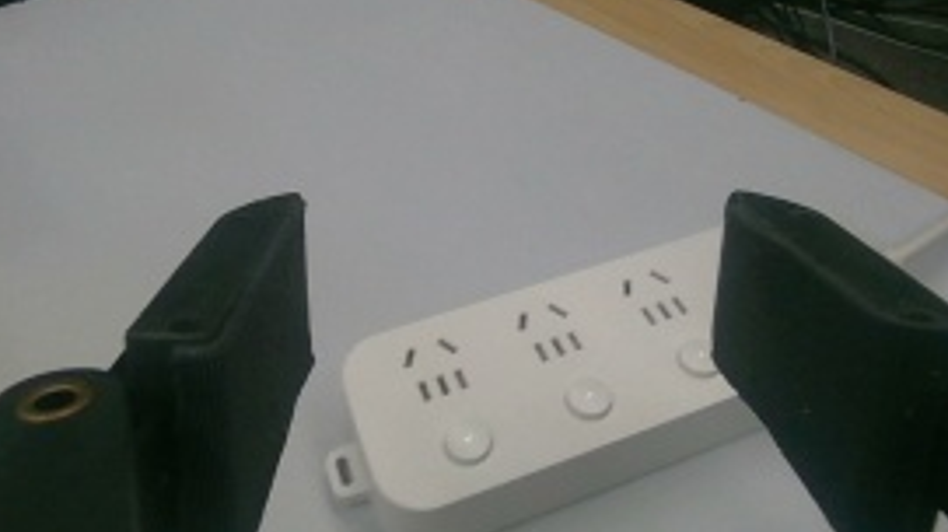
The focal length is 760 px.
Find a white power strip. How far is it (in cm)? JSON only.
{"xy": [543, 393], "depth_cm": 24.5}
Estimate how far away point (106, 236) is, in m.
0.347
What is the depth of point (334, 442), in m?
0.269
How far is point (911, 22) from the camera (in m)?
1.900
